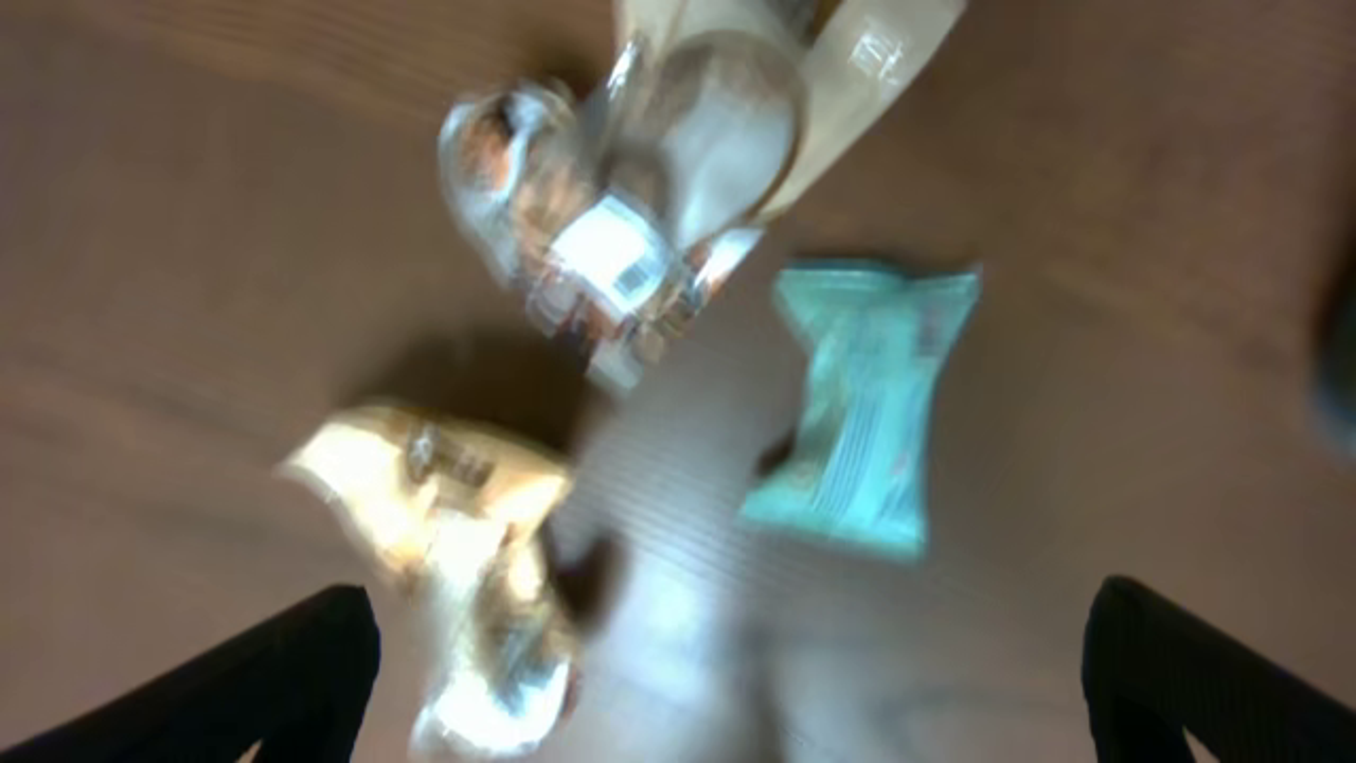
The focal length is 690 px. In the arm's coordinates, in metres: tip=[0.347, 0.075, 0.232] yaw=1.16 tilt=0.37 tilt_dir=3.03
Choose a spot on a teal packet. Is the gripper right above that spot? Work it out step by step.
Teal packet: pixel (873, 318)
Going straight down, the gripper lands at: (737, 398)
Error right in the image ≈ 0.058 m
Error up in the image ≈ 0.040 m
Image right, in the arm's axes = (cos(yaw), sin(yaw)) = (cos(1.16), sin(1.16)) = (0.399, 0.917)
Image up, in the arm's axes = (-sin(yaw), cos(yaw)) = (-0.917, 0.399)
Move = error right × image right + error up × image up = 0.058 × (0.399, 0.917) + 0.040 × (-0.917, 0.399) = (-0.014, 0.069) m
Goal = tip + move = (0.347, 0.075) + (-0.014, 0.069) = (0.333, 0.144) m
Distance to move = √((-0.014)² + 0.069²) = 0.070 m
Lined up (within 0.02 m)? 0.070 ≥ 0.02, so no
